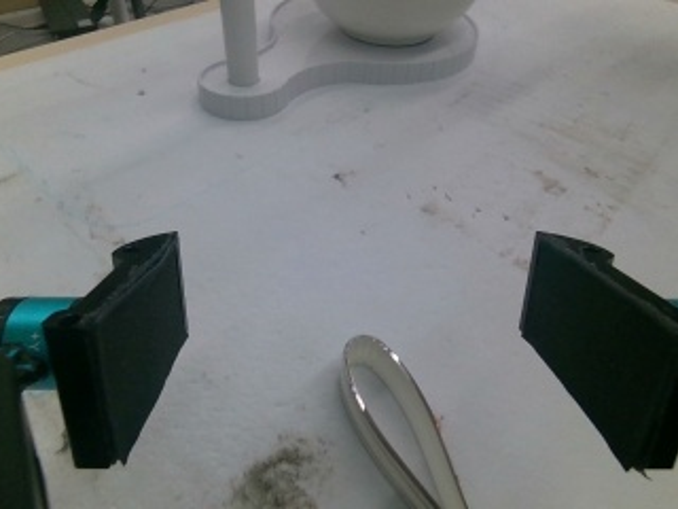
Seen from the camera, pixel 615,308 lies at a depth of 0.081 m.
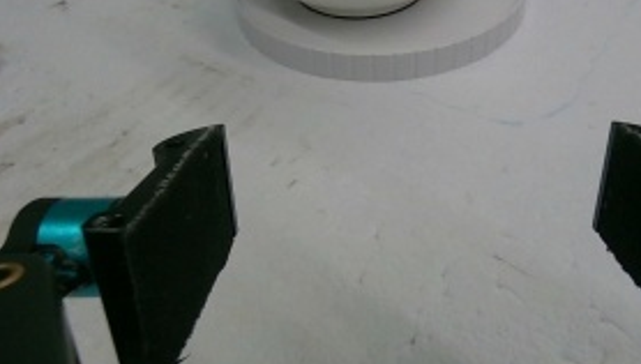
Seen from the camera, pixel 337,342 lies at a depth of 0.157 m.
